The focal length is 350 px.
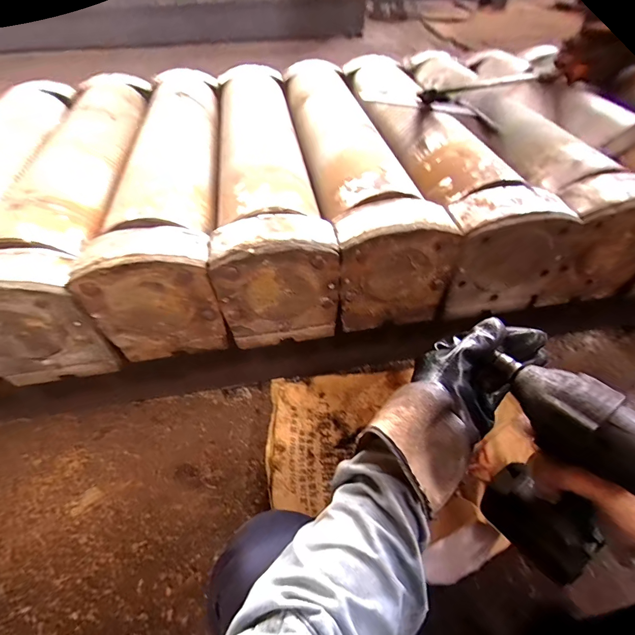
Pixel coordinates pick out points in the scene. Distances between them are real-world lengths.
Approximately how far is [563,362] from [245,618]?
1247 millimetres

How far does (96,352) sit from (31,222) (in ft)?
0.600

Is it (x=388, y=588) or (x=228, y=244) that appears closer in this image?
(x=388, y=588)

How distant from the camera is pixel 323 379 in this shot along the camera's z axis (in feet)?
3.063

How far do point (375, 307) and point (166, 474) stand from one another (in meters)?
0.648

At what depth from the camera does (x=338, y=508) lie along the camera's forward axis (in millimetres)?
293

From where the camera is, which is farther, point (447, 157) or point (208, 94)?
point (208, 94)

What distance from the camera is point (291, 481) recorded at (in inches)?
30.77

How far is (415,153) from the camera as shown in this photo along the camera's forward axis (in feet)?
2.006

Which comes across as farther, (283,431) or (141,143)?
(283,431)

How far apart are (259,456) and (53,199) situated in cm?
65.4

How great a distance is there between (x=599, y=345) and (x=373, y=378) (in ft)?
2.775

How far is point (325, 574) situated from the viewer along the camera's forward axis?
252mm

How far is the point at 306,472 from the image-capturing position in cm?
81.3

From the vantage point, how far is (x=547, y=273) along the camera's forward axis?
559mm

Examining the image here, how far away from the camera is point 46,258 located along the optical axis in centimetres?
43.2

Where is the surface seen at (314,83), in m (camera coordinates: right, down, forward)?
(-0.007, -0.545, 0.825)

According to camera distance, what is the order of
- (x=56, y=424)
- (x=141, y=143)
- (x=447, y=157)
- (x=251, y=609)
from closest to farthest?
(x=251, y=609) → (x=447, y=157) → (x=141, y=143) → (x=56, y=424)

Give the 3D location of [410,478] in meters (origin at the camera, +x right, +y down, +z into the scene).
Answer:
(0.076, 0.131, 0.290)

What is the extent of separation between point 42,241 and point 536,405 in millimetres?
595

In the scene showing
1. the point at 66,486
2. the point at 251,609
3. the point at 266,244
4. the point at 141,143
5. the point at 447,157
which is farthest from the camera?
the point at 66,486

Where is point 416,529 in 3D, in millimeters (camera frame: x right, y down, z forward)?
(83, 179, 299)

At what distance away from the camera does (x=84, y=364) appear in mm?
495
